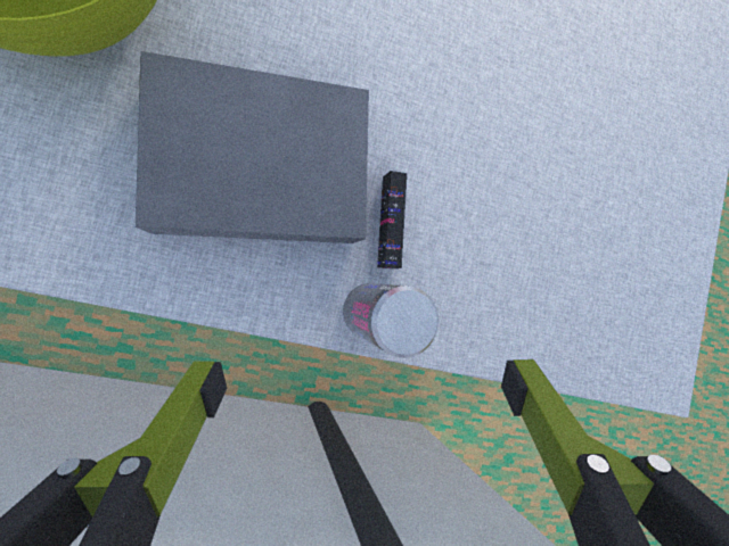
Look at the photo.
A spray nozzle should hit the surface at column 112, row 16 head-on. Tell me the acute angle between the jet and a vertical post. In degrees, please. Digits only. 83
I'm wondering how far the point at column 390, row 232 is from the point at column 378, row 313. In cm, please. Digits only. 13.3
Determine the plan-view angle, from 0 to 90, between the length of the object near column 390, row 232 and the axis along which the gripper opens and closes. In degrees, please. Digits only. 86
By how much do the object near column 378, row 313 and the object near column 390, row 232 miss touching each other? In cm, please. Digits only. 2.0
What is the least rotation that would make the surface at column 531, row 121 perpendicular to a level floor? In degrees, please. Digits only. 90
